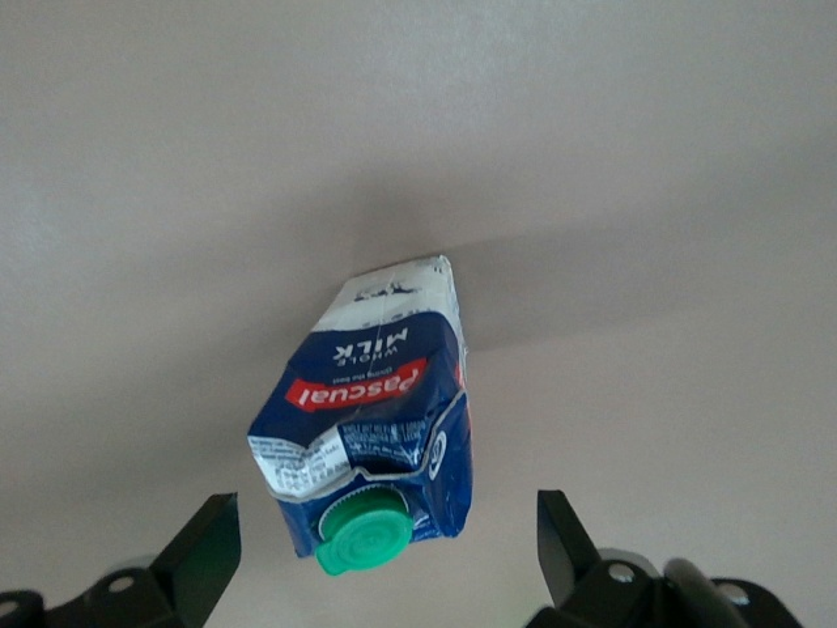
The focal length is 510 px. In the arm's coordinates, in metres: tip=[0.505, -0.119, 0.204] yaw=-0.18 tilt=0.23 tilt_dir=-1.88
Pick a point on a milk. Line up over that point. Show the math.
Milk: pixel (373, 412)
Where the gripper would land: (390, 480)
Offset right in the picture ~ -0.005 m
Offset up in the picture ~ 0.023 m
Picture right, in the arm's axes = (cos(yaw), sin(yaw)) = (cos(-0.18), sin(-0.18)) = (0.984, -0.179)
Picture up, in the arm's axes = (-sin(yaw), cos(yaw)) = (0.179, 0.984)
Move = offset right * picture right + offset up * picture up = -0.005 * (0.984, -0.179) + 0.023 * (0.179, 0.984) = (-0.001, 0.024) m
New position = tip + move = (0.505, -0.119) + (-0.001, 0.024) = (0.504, -0.095) m
Length of the move = sqrt((-0.001)**2 + 0.024**2) = 0.024 m
Lined up before the move (within 0.02 m)? 0.024 >= 0.02, so no
